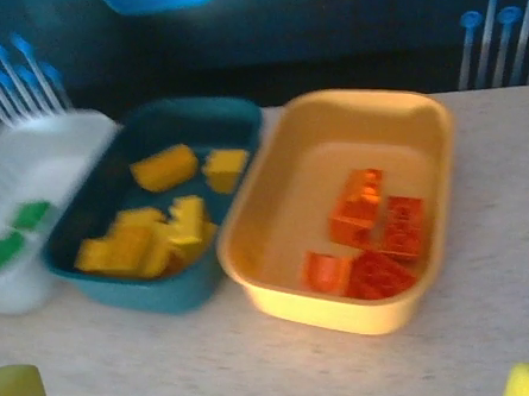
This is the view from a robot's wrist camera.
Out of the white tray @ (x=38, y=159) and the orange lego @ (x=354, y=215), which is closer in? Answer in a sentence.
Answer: Of the two, the white tray @ (x=38, y=159) and the orange lego @ (x=354, y=215), the one nearest the camera is the orange lego.
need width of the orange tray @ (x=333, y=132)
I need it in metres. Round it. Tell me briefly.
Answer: Width-wise, the orange tray @ (x=333, y=132) comes in at 0.17 m.
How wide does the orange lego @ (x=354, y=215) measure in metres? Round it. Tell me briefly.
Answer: Width-wise, the orange lego @ (x=354, y=215) comes in at 0.03 m.
